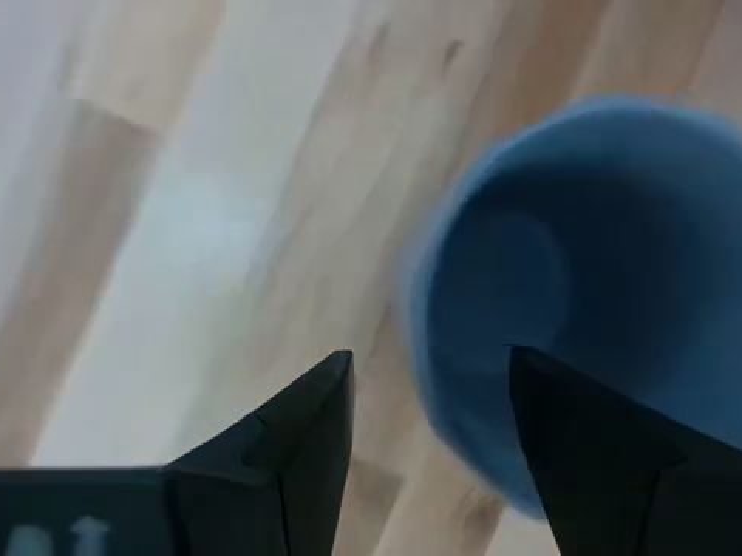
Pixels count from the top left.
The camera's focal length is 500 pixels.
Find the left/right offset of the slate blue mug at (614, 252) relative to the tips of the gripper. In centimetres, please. 6.5 to the right
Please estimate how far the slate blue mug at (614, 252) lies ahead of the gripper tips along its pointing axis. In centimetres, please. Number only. 6.1
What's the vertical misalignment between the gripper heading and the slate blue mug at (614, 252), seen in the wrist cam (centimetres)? 0.9 up
